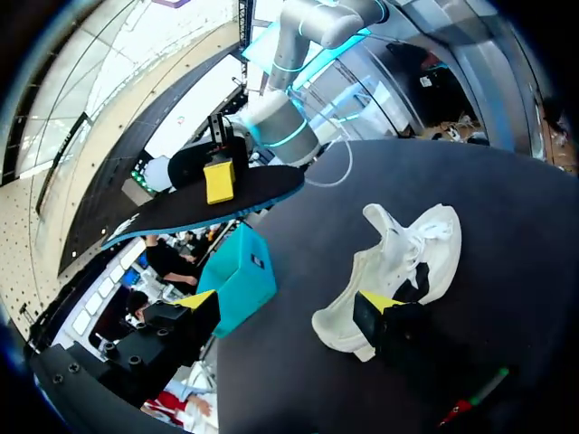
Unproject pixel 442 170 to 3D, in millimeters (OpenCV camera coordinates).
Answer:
(365, -121, 329)

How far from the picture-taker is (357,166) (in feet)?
2.167

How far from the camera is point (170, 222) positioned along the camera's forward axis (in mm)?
132

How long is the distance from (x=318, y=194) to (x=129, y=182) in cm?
763.1

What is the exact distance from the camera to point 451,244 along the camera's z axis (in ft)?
0.651

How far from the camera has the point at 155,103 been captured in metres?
3.874

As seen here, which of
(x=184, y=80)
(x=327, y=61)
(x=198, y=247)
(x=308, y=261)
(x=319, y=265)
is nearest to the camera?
(x=319, y=265)

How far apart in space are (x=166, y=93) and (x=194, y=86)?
46.03 inches

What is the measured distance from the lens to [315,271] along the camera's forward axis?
0.477m

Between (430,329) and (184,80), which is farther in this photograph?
(184,80)

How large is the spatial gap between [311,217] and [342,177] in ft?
0.646

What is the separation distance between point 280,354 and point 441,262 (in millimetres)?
373

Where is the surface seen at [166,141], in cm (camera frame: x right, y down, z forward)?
(-420.8, -279.4, 527.8)

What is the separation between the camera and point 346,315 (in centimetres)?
23.2

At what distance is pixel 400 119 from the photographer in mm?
1615

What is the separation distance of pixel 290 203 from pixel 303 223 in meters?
0.254

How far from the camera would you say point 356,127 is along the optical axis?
2059 millimetres

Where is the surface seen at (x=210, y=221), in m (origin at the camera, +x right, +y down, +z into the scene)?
(-0.056, 0.000, 0.130)

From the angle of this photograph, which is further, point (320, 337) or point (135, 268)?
point (135, 268)

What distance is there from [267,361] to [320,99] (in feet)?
16.304

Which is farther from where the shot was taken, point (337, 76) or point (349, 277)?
point (337, 76)

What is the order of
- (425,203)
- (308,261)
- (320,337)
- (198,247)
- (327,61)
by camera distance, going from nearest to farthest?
(320,337) → (425,203) → (308,261) → (327,61) → (198,247)

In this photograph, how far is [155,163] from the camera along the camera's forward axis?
384.0 cm
